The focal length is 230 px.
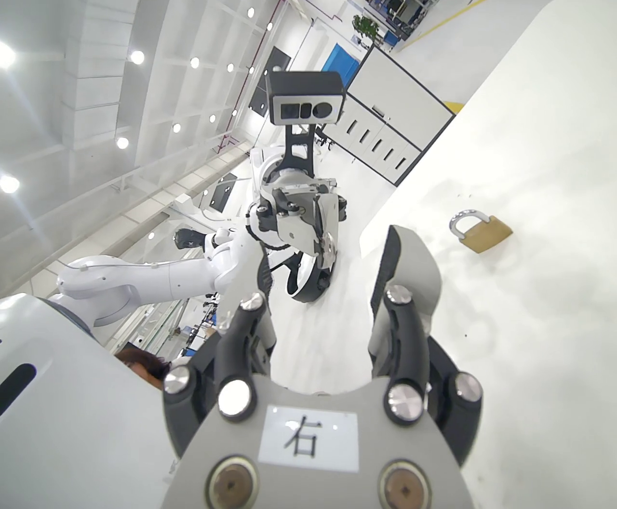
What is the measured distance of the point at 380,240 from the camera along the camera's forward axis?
515 millimetres

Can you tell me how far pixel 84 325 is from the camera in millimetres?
376

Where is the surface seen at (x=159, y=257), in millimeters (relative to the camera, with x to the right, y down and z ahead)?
(-3372, 279, 4914)

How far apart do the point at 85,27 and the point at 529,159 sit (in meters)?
4.264

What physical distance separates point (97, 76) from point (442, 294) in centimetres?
448.3

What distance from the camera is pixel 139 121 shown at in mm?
3656

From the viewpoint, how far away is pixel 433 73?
273.1 cm

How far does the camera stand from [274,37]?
17.868ft

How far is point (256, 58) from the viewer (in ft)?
18.054

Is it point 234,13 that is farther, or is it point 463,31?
point 234,13

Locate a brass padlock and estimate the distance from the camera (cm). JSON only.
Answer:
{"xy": [482, 233], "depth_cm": 25.3}

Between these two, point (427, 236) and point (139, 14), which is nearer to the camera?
point (427, 236)

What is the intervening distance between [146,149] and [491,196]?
5.438m

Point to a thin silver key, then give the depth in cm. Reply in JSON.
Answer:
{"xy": [329, 247], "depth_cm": 17.6}

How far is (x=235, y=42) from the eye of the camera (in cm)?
463.5

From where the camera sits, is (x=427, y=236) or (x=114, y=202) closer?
(x=427, y=236)

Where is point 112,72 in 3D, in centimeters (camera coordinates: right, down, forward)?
(-277.2, -237.8, 285.2)

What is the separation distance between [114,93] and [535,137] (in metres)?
4.690

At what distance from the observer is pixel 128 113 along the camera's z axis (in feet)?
11.339
